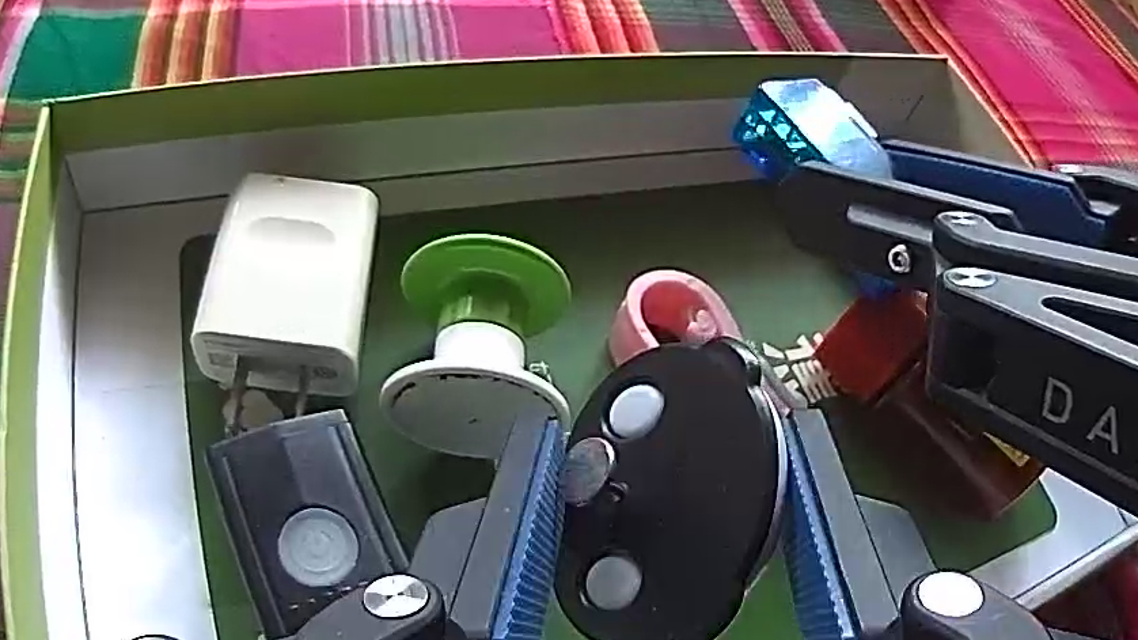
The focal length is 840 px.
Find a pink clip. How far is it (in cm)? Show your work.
Location: (666, 310)
Edge pixels: (612, 322), (722, 297)
Apparent size = sqrt((722 - 612)**2 + (322 - 297)**2) = 113 px
Actual size ~ 2.5 cm
Distance = focal length * actual size / apparent size = 840 * 2.5 / 113 = 18.6 cm
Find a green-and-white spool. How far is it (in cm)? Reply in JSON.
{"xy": [482, 324], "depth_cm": 15.0}
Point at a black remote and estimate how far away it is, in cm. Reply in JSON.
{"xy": [306, 527], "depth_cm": 11.8}
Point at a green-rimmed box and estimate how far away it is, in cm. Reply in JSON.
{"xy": [34, 385], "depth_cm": 11.6}
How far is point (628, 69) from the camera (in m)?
0.200
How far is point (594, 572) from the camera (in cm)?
10.9
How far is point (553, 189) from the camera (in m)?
0.210
